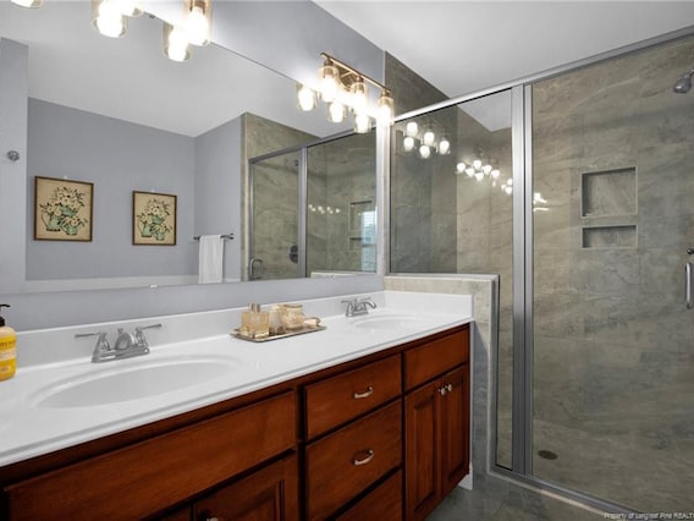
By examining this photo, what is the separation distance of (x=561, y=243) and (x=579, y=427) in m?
0.96

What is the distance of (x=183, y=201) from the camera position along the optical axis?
1.40 meters

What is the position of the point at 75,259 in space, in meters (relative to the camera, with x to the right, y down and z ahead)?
(-0.83, 0.00, 1.17)

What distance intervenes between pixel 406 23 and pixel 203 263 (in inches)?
69.6

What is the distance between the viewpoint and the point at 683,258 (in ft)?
5.71

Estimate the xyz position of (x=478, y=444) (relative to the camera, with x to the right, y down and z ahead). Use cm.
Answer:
(66, 93, 195)

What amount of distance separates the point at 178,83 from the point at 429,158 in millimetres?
1655

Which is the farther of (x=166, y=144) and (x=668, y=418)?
(x=668, y=418)

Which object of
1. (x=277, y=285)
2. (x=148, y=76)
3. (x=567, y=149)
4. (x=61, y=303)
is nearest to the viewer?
(x=61, y=303)

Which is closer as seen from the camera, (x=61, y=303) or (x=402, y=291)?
(x=61, y=303)

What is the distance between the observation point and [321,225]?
2.03 metres

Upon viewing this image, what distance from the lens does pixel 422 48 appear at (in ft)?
7.93

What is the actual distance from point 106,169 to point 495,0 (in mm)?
2014

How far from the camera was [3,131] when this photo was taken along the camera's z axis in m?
1.05

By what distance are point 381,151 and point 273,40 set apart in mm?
888

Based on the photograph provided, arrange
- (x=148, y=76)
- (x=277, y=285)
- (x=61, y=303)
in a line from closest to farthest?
1. (x=61, y=303)
2. (x=148, y=76)
3. (x=277, y=285)

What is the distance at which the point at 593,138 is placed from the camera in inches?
80.8

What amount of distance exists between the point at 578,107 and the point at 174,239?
6.85ft

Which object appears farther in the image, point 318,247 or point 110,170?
point 318,247

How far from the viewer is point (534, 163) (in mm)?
1935

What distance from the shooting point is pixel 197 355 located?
1181 millimetres

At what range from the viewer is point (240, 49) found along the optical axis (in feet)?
5.39

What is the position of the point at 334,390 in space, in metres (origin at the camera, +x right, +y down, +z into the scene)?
(-0.04, 0.38, 1.12)
